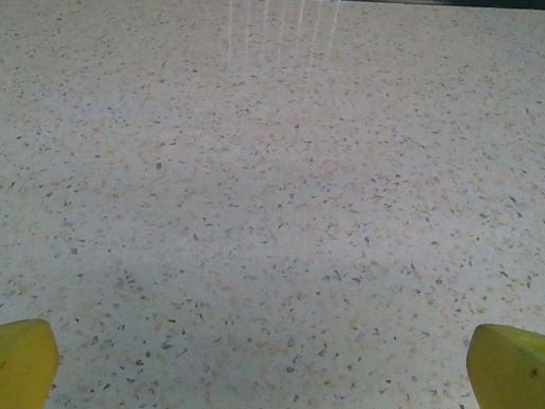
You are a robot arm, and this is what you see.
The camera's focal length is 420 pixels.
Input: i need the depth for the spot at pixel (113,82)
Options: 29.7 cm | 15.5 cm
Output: 29.7 cm
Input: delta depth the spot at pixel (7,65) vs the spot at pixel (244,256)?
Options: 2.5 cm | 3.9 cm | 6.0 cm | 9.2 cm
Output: 9.2 cm
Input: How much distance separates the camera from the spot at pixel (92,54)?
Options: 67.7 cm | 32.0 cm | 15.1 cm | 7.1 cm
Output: 32.0 cm
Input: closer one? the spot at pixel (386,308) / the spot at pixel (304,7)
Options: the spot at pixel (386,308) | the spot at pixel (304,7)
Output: the spot at pixel (386,308)
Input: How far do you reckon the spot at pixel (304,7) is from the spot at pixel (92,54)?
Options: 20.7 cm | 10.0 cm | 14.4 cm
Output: 20.7 cm
